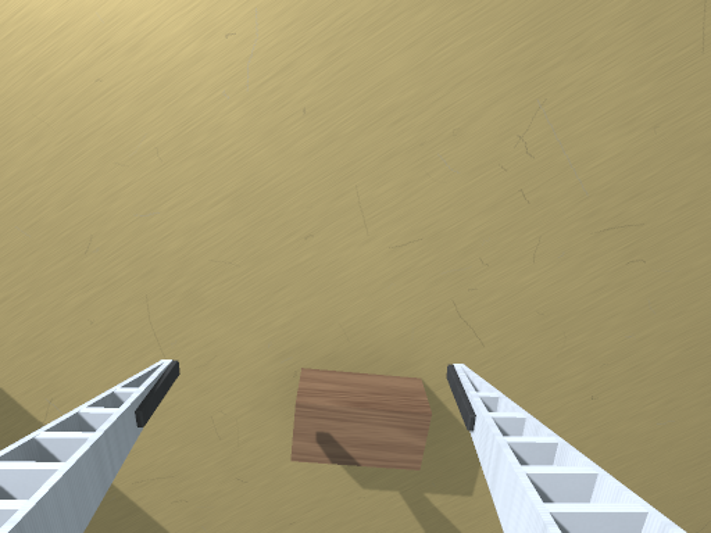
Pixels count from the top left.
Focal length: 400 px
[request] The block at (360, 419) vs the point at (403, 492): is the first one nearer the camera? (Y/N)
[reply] Y
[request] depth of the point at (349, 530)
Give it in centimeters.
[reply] about 26.7 cm
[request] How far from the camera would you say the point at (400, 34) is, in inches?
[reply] about 6.9 in
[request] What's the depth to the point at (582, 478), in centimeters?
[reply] about 9.5 cm
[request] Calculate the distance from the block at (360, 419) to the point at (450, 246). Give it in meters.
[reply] about 0.098 m
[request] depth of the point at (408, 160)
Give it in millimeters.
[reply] about 192 mm
